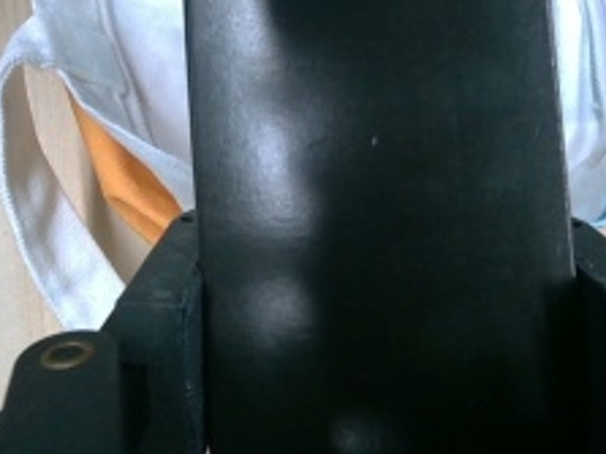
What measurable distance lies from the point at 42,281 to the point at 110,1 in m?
0.11

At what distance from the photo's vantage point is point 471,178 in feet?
0.25

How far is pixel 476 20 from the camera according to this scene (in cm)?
7.5

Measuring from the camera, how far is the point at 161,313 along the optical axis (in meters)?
0.07

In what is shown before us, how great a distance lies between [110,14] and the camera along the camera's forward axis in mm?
219

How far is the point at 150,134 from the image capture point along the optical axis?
20.4 centimetres

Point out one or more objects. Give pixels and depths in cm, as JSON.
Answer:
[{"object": "black bar", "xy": [373, 131], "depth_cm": 7.6}]

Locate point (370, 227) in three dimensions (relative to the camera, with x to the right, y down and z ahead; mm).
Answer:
(9, 0, 77)

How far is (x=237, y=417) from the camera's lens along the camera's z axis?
7.8 cm

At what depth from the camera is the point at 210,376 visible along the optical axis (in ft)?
0.26

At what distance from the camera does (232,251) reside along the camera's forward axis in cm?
7.8

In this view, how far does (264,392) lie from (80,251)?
141 mm

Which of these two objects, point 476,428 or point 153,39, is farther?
point 153,39

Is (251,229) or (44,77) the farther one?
(44,77)

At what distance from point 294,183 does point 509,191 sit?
0.03 metres

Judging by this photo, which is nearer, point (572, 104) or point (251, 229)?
point (251, 229)

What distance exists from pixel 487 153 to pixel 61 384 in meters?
0.06

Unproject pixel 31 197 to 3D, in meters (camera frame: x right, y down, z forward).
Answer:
(-0.086, -0.010, 0.189)
